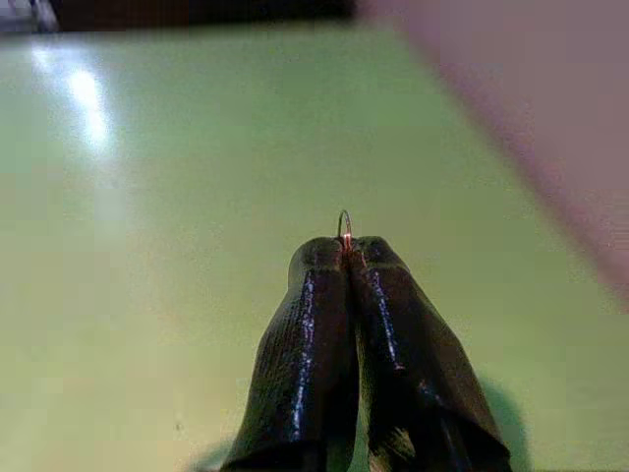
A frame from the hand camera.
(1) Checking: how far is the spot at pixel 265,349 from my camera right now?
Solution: 6.6 cm
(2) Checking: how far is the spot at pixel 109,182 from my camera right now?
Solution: 24.1 cm
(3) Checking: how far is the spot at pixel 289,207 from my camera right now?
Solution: 22.5 cm
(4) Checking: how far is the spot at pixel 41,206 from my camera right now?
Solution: 22.5 cm
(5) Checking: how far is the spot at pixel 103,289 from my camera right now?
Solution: 18.5 cm
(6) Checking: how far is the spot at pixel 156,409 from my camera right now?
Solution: 14.7 cm
